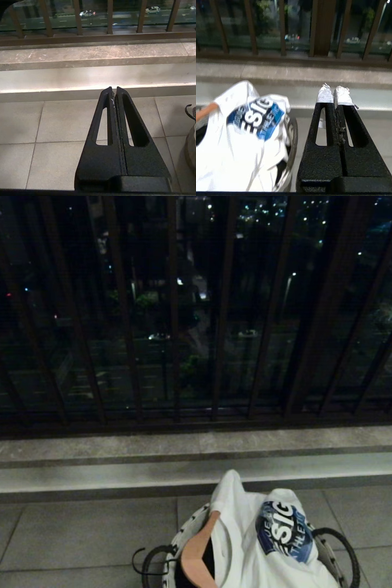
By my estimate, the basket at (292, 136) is 494 mm from the camera.
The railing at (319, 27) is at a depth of 724 mm.
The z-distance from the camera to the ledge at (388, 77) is 778 mm.
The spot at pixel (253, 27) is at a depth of 750 mm.
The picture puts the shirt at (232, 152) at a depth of 394 mm.
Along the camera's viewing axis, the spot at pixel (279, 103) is 539 mm out.
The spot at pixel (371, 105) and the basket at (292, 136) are 563 mm apart.
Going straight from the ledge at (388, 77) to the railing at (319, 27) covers 391 mm.
